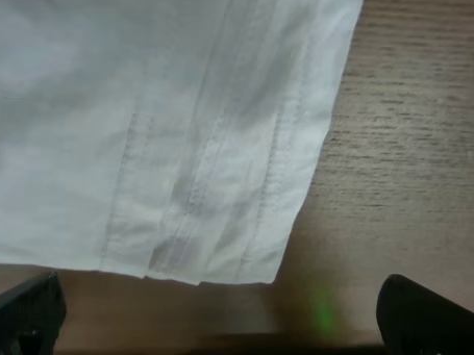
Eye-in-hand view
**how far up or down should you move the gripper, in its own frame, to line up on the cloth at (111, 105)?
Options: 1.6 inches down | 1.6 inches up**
1.6 inches up

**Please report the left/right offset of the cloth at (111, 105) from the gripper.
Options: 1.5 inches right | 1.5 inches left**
1.5 inches left

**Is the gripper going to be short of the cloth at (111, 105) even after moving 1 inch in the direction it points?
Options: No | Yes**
Yes

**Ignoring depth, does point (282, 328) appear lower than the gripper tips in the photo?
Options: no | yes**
yes

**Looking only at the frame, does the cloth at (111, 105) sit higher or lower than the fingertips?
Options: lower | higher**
higher

